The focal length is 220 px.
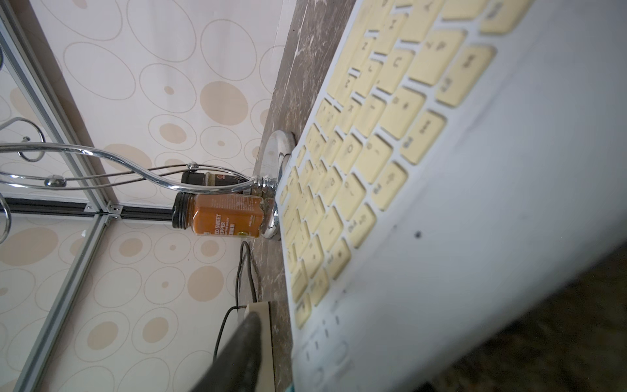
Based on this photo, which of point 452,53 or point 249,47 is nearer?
point 452,53

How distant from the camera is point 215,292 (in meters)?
0.701

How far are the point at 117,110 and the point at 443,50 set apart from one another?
25.40 inches

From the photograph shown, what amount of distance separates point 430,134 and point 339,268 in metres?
0.058

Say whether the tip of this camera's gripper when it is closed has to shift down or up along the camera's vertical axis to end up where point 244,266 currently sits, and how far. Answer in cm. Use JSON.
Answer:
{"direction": "down", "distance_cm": 13.5}

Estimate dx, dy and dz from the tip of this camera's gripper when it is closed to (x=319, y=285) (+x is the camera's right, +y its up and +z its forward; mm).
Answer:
(3, 12, 4)

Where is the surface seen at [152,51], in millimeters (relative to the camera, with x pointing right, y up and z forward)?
(-303, 253, 415)

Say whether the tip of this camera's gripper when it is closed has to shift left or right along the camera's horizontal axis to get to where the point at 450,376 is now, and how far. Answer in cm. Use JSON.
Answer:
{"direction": "right", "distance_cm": 4.8}

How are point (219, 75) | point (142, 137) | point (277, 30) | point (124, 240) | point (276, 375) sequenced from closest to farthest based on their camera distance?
point (276, 375)
point (277, 30)
point (219, 75)
point (142, 137)
point (124, 240)

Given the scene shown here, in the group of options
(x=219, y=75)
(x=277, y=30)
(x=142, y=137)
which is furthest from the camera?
(x=142, y=137)

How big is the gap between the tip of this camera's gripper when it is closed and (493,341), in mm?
62

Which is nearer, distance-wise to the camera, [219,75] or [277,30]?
[277,30]

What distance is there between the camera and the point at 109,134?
1.721 feet

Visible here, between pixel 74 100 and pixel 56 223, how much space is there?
414 millimetres

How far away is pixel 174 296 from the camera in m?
0.655

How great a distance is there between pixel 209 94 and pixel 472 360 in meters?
0.572

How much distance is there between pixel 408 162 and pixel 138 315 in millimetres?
800

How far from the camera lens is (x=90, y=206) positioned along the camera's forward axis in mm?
667

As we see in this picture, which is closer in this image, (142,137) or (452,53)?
(452,53)

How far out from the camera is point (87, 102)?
462 millimetres

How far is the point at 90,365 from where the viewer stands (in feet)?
1.702

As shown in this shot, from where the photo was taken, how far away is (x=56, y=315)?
1.718 feet

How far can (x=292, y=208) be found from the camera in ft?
0.492

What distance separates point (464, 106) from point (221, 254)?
83.1 centimetres

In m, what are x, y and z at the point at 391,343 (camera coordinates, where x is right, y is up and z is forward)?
(0.026, -0.045, 0.070)

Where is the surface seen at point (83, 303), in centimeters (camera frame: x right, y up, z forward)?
(-60.1, -26.7, 57.2)

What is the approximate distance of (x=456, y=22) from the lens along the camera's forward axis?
0.221 ft
